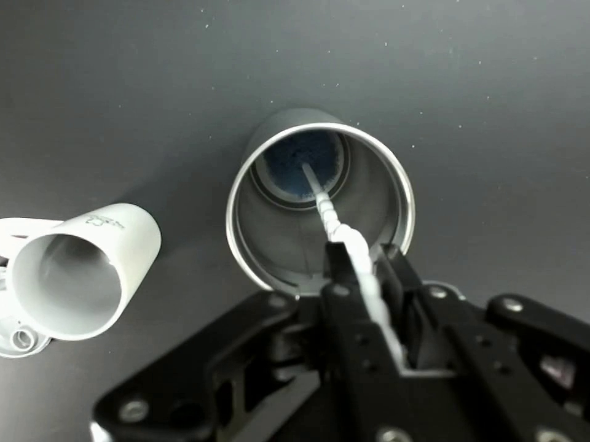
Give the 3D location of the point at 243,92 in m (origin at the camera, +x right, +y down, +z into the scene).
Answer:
(-0.047, -0.116, 0.407)

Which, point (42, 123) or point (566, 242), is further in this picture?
point (566, 242)

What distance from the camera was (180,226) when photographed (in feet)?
1.432

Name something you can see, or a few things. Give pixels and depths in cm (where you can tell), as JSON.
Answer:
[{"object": "brush", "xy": [327, 214]}, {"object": "white mug", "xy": [133, 245], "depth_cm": 35.4}]

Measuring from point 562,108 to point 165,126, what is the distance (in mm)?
364

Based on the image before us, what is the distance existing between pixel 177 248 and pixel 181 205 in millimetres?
44

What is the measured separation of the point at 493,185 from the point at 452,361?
377 millimetres

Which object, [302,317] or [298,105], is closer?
[302,317]

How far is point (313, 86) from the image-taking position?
1.337ft

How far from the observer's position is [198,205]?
1.417 ft

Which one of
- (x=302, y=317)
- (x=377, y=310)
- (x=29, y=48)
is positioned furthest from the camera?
(x=29, y=48)

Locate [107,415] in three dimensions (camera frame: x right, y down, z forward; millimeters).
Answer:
(-33, 35, 79)

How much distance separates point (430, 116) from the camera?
41.8 cm

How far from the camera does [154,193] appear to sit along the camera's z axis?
0.427 metres

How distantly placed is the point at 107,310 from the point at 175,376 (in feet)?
0.966

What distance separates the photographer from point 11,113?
404 millimetres

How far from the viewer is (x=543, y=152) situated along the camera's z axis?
1.412 feet

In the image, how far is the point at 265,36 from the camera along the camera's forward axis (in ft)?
1.298
